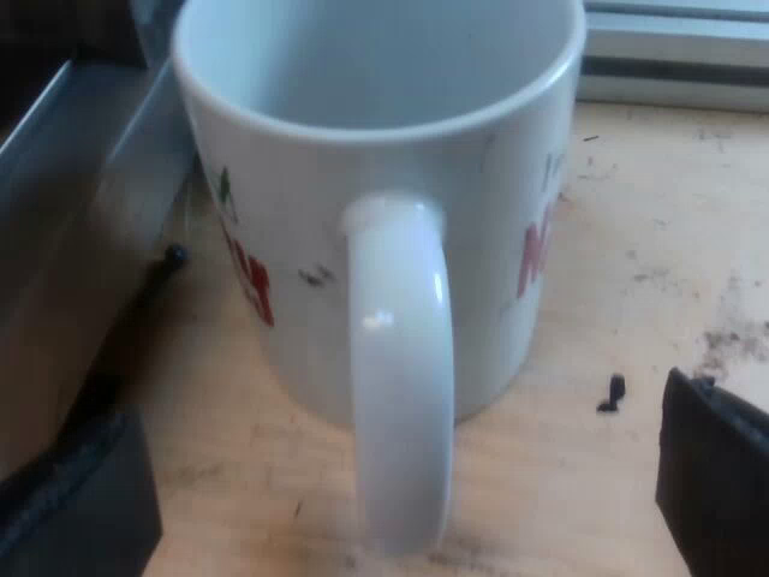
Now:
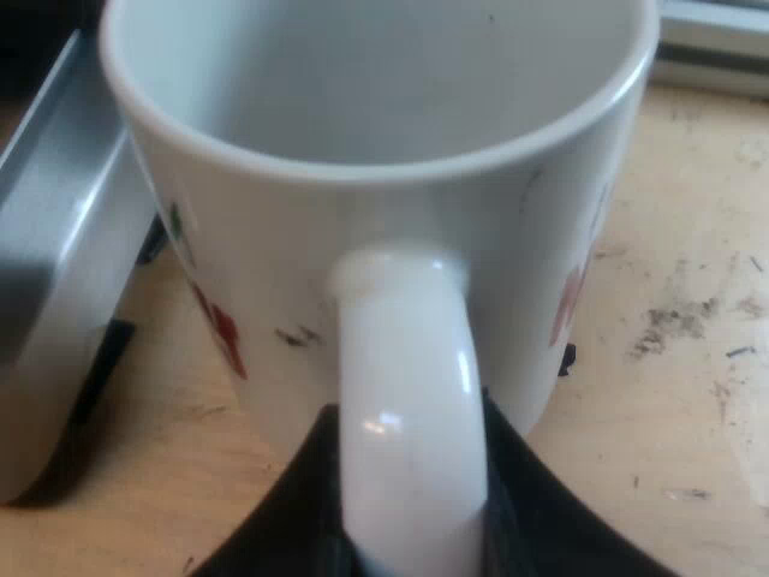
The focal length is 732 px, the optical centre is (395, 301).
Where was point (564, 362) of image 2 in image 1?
[611, 393]
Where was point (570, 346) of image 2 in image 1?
[618, 377]
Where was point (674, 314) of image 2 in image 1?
[733, 336]
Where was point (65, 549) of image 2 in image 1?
out of view
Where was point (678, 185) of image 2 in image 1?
[718, 201]
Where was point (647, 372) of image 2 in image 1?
hidden
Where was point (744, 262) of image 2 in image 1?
out of view
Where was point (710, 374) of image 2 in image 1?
out of view
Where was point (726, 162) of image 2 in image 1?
out of view
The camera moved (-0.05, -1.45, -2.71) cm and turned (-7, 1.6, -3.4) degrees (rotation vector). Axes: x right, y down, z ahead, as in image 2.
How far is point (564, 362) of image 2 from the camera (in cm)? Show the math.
In image 1: (611, 393)
Lens distortion: small
Corrected for the turn = (611, 393) rotated by (7, -1.6, 3.4) degrees = (584, 315)
Parallax in y = 315 - 362 = -47 px
Pixels from centre = 315 - 301 = 14 px
Depth = (focal length × move down - pixels from centre × move ahead) / parallax = (732 × (-1.45) - 14 × (-2.71)) / (-47) = (-1061.4 - (-37.94)) / (-47) = -1023.46 / (-47) = 21.8 cm
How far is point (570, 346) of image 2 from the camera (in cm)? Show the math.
In image 1: (618, 377)
Lens distortion: small
Corrected for the turn = (618, 377) rotated by (7, -1.6, 3.4) degrees = (592, 299)
Parallax in y = 299 - 346 = -47 px
Pixels from centre = 299 - 301 = -2 px
Depth = (focal length × move down - pixels from centre × move ahead) / parallax = (732 × (-1.45) - (-2) × (-2.71)) / (-47) = (-1061.4 - 5.42) / (-47) = -1066.82 / (-47) = 22.7 cm
